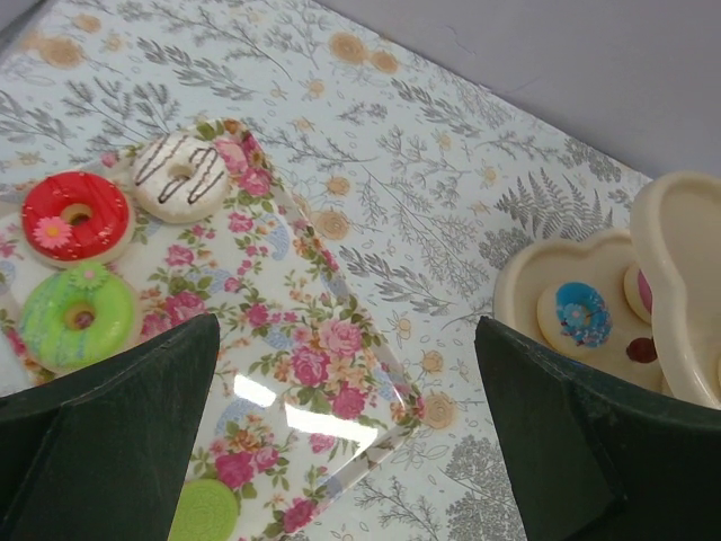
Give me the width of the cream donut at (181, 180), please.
~6.6 centimetres

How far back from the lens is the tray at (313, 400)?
~32.6 centimetres

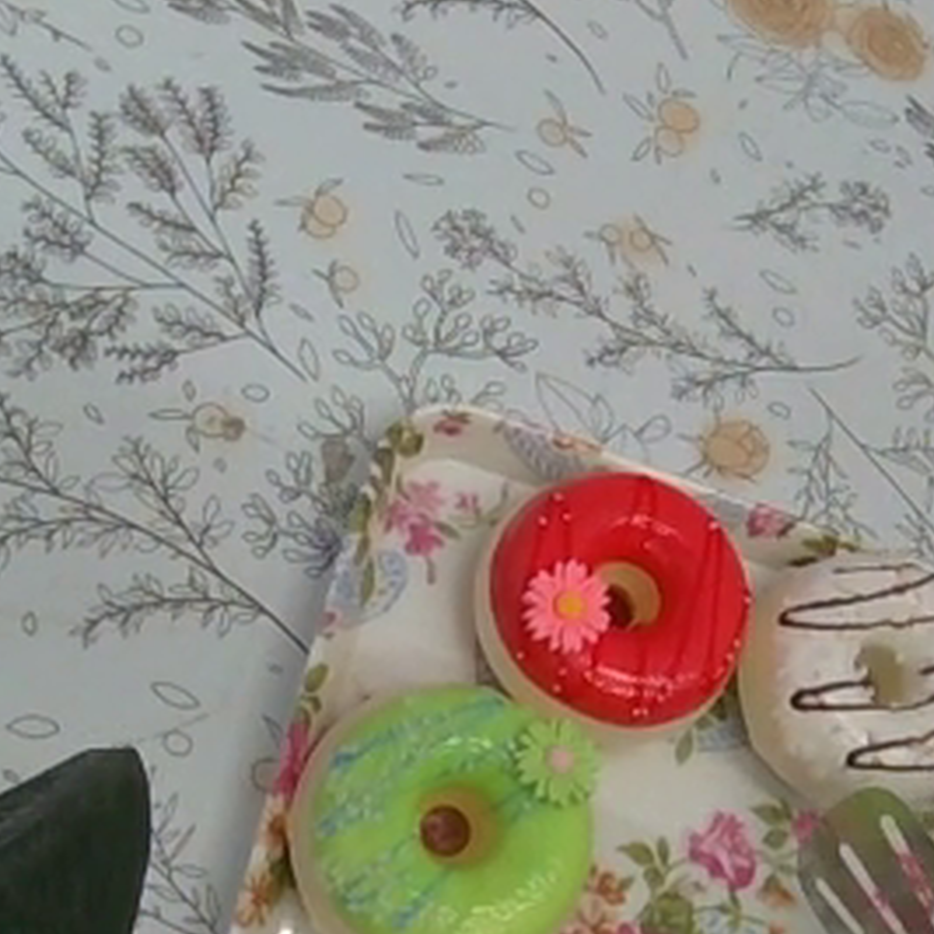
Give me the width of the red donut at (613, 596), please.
~6.6 centimetres

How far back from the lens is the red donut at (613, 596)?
~32.9 centimetres

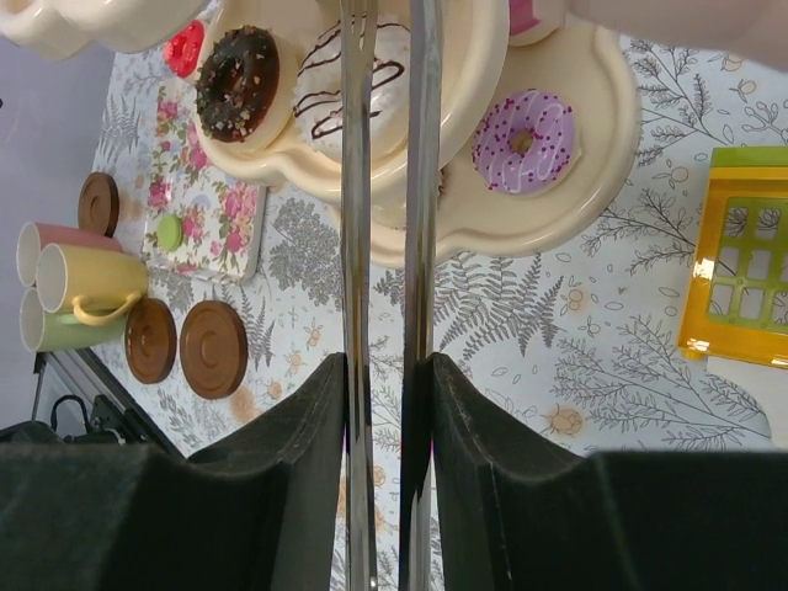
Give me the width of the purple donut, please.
~6.3 centimetres

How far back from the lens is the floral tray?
~53.8 centimetres

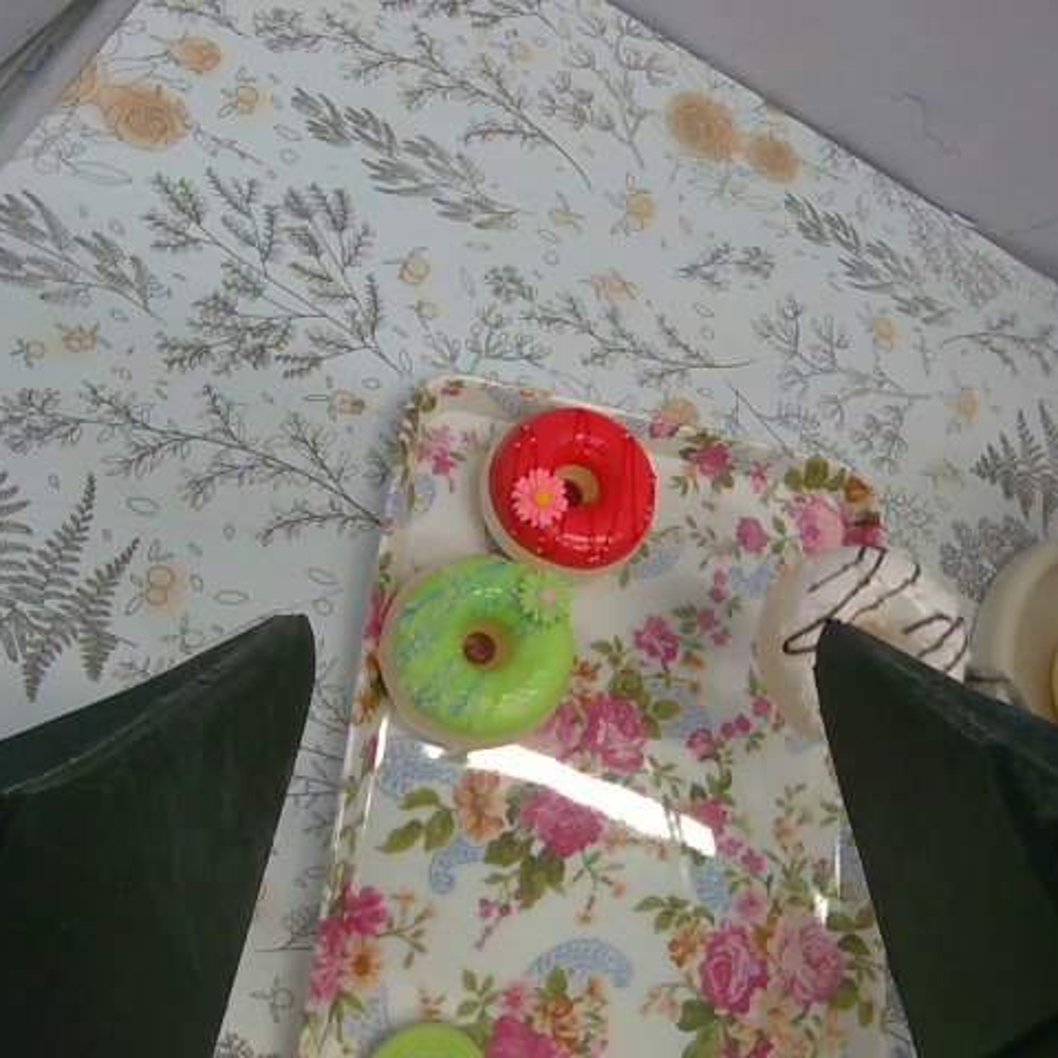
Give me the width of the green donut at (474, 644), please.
~6.6 centimetres

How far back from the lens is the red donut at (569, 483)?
~32.8 centimetres

